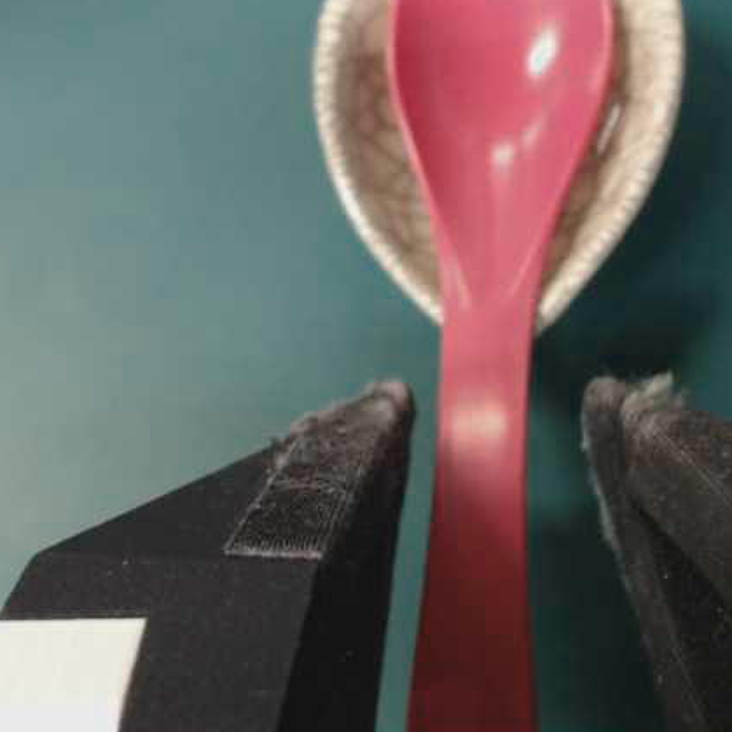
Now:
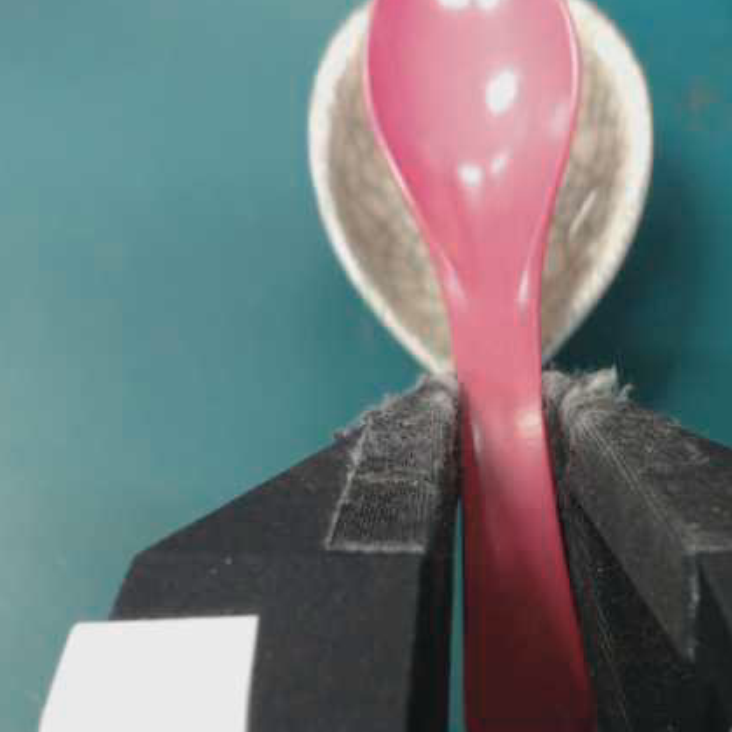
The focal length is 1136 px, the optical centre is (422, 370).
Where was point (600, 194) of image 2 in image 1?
[628, 114]
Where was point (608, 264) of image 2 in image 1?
[633, 198]
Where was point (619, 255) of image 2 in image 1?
[645, 187]
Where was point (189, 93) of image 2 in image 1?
[202, 28]
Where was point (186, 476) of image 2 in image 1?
[222, 441]
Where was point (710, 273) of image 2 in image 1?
out of view
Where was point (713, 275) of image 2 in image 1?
out of view
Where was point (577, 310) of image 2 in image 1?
[597, 251]
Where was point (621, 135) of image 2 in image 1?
[650, 47]
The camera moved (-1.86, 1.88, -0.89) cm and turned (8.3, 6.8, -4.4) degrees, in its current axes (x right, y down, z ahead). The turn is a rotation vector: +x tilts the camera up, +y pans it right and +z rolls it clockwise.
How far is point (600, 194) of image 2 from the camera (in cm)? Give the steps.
In image 1: (628, 114)
Lens distortion: small
Without the rotation = (628, 114) rotated by (-8.3, -6.8, 4.4) degrees = (500, 296)
Parallax in y = 296 - 194 = 102 px
Pixels from centre = 296 - 370 = -74 px
Depth = (focal length × move down - pixels from centre × move ahead) / parallax = (1136 × 1.88 - (-74) × (-0.89)) / 102 = (2135.68 - 65.86) / 102 = 2069.82 / 102 = 20.3 cm
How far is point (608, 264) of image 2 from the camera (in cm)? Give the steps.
In image 1: (633, 198)
Lens distortion: small
Without the rotation = (633, 198) rotated by (-8.3, -6.8, 4.4) degrees = (500, 376)
Parallax in y = 376 - 264 = 112 px
Pixels from centre = 376 - 370 = 6 px
Depth = (focal length × move down - pixels from centre × move ahead) / parallax = (1136 × 1.88 - 6 × (-0.89)) / 112 = (2135.68 - (-5.34)) / 112 = 2141.02 / 112 = 19.1 cm
